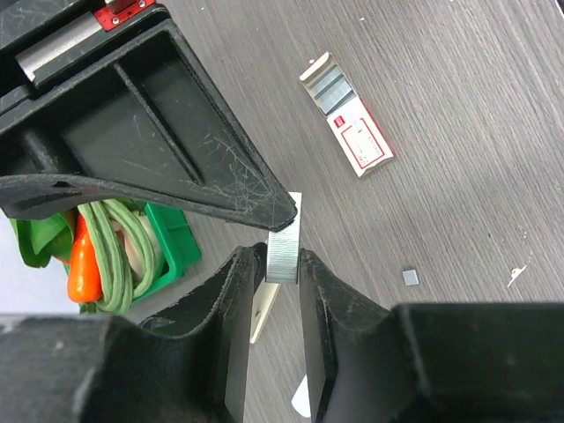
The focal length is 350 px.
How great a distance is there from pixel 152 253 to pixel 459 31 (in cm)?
38.9

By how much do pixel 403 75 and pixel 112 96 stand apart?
0.273m

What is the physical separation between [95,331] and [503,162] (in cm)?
32.7

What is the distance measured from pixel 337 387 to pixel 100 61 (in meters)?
0.118

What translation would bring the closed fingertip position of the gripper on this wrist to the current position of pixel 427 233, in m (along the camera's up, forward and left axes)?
(0.000, 0.174, -0.139)

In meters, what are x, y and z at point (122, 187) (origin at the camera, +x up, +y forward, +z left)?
(0.009, 0.120, 0.056)

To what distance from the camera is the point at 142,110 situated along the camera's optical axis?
125mm

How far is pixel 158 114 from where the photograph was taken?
0.123m

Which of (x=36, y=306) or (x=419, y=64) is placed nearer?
(x=419, y=64)

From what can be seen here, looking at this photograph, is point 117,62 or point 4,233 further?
point 4,233

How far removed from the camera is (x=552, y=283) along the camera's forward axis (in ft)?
0.913

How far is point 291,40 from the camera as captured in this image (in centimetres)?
37.1

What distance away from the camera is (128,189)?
121 millimetres

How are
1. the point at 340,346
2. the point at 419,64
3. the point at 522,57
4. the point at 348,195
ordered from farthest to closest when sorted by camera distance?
the point at 348,195 → the point at 419,64 → the point at 522,57 → the point at 340,346

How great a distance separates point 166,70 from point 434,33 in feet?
0.881

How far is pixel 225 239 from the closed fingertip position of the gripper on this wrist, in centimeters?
31.2

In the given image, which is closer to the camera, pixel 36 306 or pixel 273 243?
pixel 273 243

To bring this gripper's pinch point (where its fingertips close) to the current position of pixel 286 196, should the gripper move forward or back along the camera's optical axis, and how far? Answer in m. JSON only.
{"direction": "back", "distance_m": 0.023}

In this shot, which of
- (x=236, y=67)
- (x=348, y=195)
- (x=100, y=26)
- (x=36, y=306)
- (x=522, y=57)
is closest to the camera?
(x=100, y=26)

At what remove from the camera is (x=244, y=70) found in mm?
406

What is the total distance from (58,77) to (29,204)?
0.059 metres

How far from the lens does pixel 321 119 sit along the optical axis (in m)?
0.364

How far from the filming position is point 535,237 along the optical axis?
11.03 inches

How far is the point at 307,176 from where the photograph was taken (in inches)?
14.99

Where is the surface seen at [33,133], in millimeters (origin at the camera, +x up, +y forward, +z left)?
(27, 116, 84)

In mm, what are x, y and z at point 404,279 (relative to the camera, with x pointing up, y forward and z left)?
(-65, 339, -120)

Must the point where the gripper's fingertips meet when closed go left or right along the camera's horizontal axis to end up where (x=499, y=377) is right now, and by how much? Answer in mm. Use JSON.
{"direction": "right", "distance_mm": 23}
